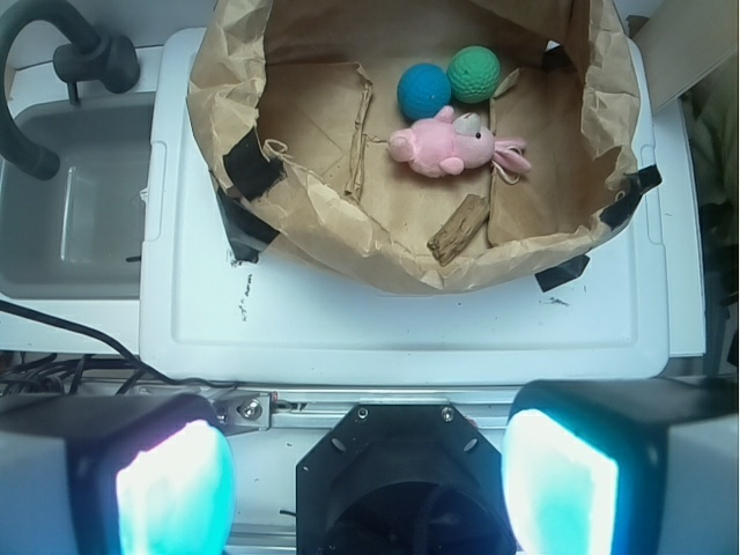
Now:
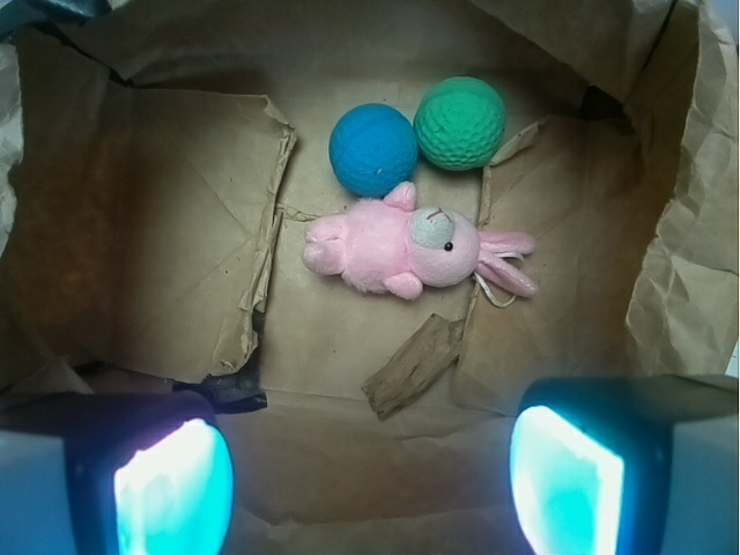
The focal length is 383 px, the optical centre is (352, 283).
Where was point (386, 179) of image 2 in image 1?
[436, 103]
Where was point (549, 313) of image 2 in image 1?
[541, 188]
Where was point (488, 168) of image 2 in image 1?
[492, 99]
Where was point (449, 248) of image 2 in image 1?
[478, 136]
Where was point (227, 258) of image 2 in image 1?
[330, 168]
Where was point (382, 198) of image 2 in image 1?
[433, 117]
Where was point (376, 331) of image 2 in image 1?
[433, 207]
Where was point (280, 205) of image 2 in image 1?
[364, 132]
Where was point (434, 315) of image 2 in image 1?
[469, 194]
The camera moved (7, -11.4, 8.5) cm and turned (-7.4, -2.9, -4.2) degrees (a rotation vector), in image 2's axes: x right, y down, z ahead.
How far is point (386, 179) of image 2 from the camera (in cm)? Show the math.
In image 1: (436, 103)
Lens distortion: small
Corrected for the turn = (436, 103) rotated by (7.4, 2.9, 4.2) degrees = (480, 43)
Disparity in y = 43 - 179 = -136 px
Pixels from centre = 43 - 283 = -240 px
Depth = (focal length · move down - pixels from centre · move ahead) / disparity = (383 · (-11.4) - (-240) · 8.5) / (-136) = (-4366.2 - (-2040)) / (-136) = -2326.2 / (-136) = 17.1 cm
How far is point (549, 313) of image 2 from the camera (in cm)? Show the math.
In image 1: (541, 188)
Lens distortion: small
Corrected for the turn = (541, 188) rotated by (7.4, 2.9, 4.2) degrees = (583, 146)
Disparity in y = 146 - 313 = -167 px
Pixels from centre = 146 - 283 = -137 px
Depth = (focal length · move down - pixels from centre · move ahead) / disparity = (383 · (-11.4) - (-137) · 8.5) / (-167) = (-4366.2 - (-1164.5)) / (-167) = -3201.7 / (-167) = 19.2 cm
